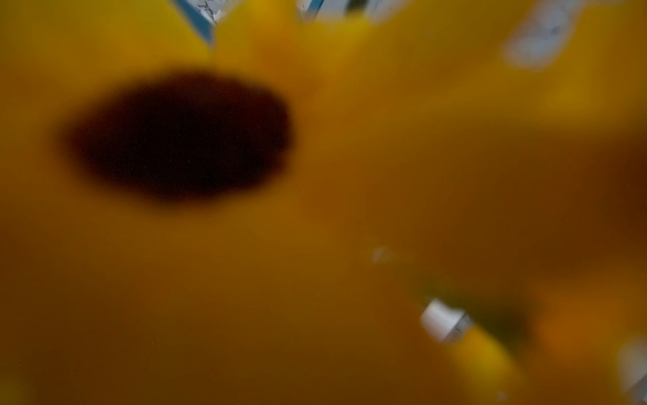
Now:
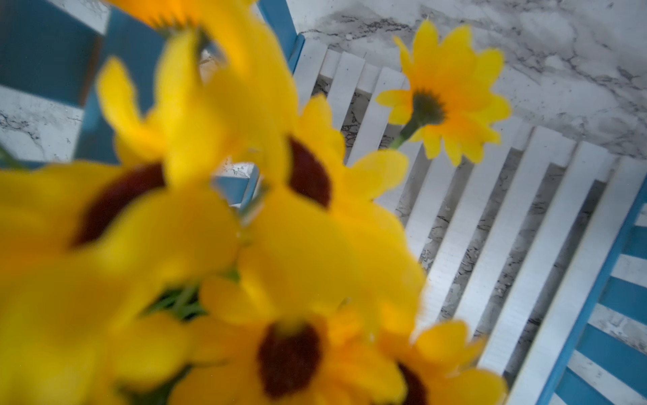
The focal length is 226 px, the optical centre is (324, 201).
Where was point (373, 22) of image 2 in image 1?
out of view
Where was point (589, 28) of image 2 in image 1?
out of view
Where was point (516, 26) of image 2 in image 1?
out of view
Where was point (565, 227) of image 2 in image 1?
out of view
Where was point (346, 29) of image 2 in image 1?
out of view
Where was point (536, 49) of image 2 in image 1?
out of view
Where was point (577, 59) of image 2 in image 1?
out of view
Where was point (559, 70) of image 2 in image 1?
out of view
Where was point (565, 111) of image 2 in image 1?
out of view
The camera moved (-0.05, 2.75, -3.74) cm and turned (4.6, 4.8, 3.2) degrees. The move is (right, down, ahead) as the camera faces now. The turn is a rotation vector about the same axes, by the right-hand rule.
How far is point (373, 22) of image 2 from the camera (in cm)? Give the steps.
Same point in image 1: out of view, so can't triangulate
Estimated depth: about 19.9 cm
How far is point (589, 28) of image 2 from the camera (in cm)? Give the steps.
Same point in image 1: out of view, so can't triangulate
Estimated depth: about 18.1 cm
